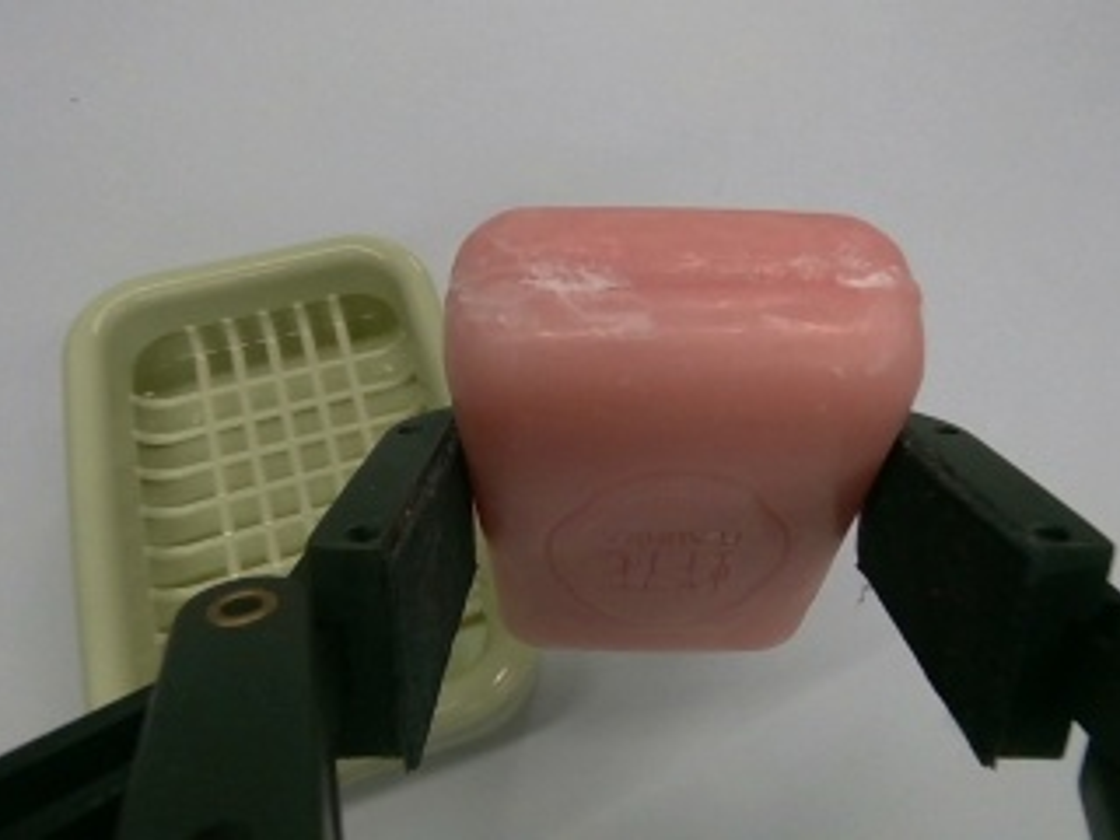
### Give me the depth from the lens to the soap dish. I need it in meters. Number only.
0.191

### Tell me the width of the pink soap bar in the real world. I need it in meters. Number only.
0.047

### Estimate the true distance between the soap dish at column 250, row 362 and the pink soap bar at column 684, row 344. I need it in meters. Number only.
0.148

